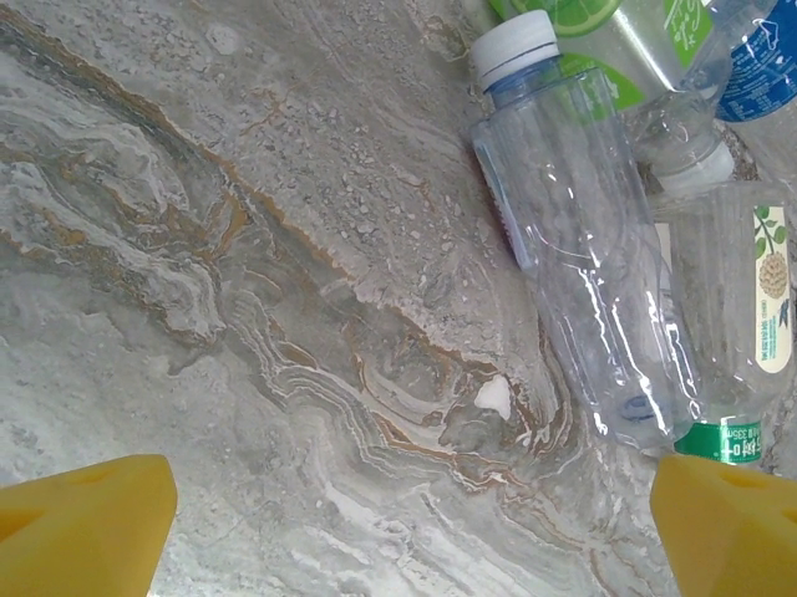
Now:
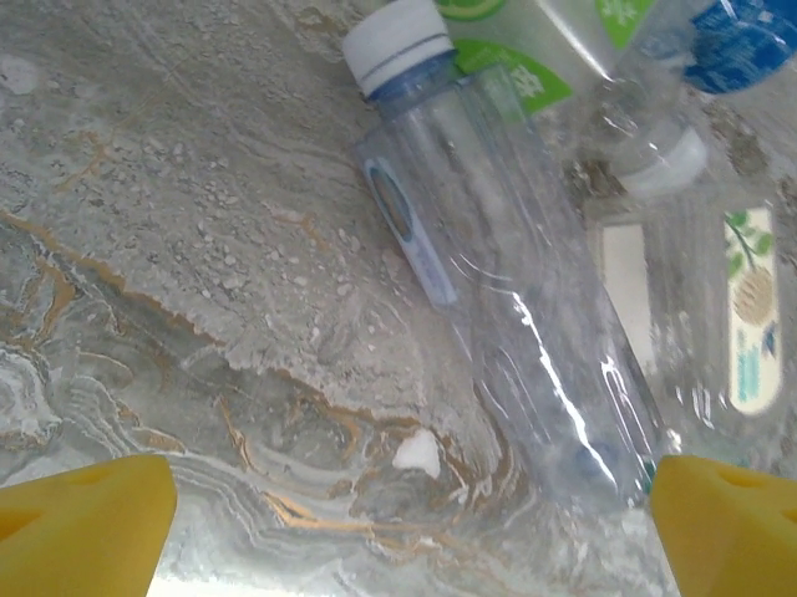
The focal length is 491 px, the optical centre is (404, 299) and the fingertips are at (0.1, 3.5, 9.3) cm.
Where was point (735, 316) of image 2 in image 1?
[760, 290]
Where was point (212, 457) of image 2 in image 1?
[337, 375]
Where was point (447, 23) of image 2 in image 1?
[556, 35]
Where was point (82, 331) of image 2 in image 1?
[249, 252]
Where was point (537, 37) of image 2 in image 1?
[622, 54]
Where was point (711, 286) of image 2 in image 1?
[742, 264]
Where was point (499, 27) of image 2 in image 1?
[592, 44]
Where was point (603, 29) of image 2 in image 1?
[673, 51]
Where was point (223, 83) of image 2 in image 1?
[369, 66]
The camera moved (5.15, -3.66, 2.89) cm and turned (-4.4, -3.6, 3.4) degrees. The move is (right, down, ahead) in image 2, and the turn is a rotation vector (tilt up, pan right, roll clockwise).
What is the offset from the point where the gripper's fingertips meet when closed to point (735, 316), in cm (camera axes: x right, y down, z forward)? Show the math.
Same point in image 1: (760, 290)
Lens distortion: small
Corrected for the turn = (760, 290) rotated by (4.4, 3.6, -3.4) degrees = (809, 227)
Parallax in y = 227 - 316 = -89 px
Pixels from centre = 227 - 299 = -72 px
Depth = (focal length * move down - pixels from centre * move ahead) / parallax = (491 * (-3.66) - (-72) * 2.89) / (-89) = (-1797.06 - (-208.08)) / (-89) = -1588.98 / (-89) = 17.9 cm
Right of the camera = (x - centre x) * depth / focal length = (735 - 404) * 17.9 / 491 = 12.1 cm
Down from the camera = (y - centre y) * depth / focal length = (316 - 299) * 17.9 / 491 = 0.6 cm
Offset = (right, down, depth) - fingertips = (12.1, 0.6, 17.9) - (0.1, 3.5, 9.3) = (12.0, -2.9, 8.6) cm
Is that point where the fingertips would close? no
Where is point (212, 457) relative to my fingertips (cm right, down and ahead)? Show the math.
Same point in image 1: (337, 375)
Lens distortion: small
Corrected for the turn = (337, 375) rotated by (4.4, 3.6, -3.4) degrees = (372, 339)
Parallax in x = 372 - 212 = 160 px
Pixels from centre = 372 - 404 = -32 px
Depth = (focal length * move right - pixels from centre * move ahead) / parallax = (491 * 5.15 - (-32) * 2.89) / 160 = (2528.65 - (-92.48)) / 160 = 2621.13 / 160 = 16.4 cm
Right of the camera = (x - centre x) * depth / focal length = (212 - 404) * 16.4 / 491 = -6.4 cm
Down from the camera = (y - centre y) * depth / focal length = (457 - 299) * 16.4 / 491 = 5.3 cm
Offset = (right, down, depth) - fingertips = (-6.4, 5.3, 16.4) - (0.1, 3.5, 9.3) = (-6.5, 1.8, 7.1) cm
Is that point where the fingertips would close? no
